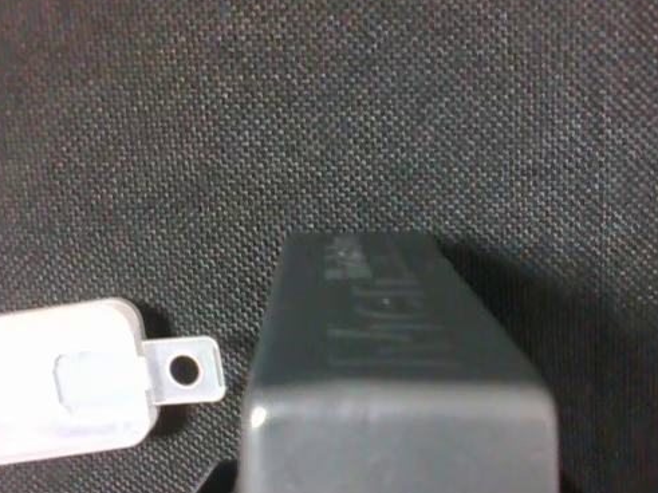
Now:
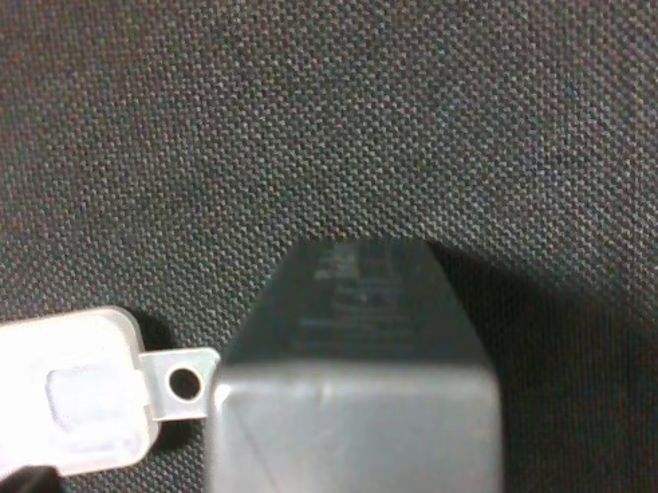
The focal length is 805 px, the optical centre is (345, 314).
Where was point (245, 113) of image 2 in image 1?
[247, 122]
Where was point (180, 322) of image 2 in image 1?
[180, 314]
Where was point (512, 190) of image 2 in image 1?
[491, 199]
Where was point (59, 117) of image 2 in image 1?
[74, 121]
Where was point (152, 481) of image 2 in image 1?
[149, 465]
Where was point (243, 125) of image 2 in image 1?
[244, 133]
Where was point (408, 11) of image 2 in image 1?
[398, 33]
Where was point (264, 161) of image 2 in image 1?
[263, 166]
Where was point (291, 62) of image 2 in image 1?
[290, 76]
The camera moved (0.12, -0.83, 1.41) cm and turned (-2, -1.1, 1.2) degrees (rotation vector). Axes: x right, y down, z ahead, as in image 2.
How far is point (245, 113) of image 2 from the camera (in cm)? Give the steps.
Same point in image 1: (247, 122)
Lens distortion: small
Corrected for the turn = (247, 122) rotated by (2, 1.1, -1.2) degrees = (258, 94)
Parallax in y = 94 - 113 = -19 px
Pixels from centre = 94 - 314 = -220 px
Depth = (focal length × move down - pixels from centre × move ahead) / parallax = (805 × (-0.83) - (-220) × 1.41) / (-19) = (-668.15 - (-310.2)) / (-19) = -357.95 / (-19) = 18.8 cm
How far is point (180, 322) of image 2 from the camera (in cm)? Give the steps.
Same point in image 1: (180, 314)
Lens distortion: small
Corrected for the turn = (180, 314) rotated by (2, 1.1, -1.2) degrees = (196, 289)
Parallax in y = 289 - 322 = -33 px
Pixels from centre = 289 - 314 = -25 px
Depth = (focal length × move down - pixels from centre × move ahead) / parallax = (805 × (-0.83) - (-25) × 1.41) / (-33) = (-668.15 - (-35.25)) / (-33) = -632.9 / (-33) = 19.2 cm
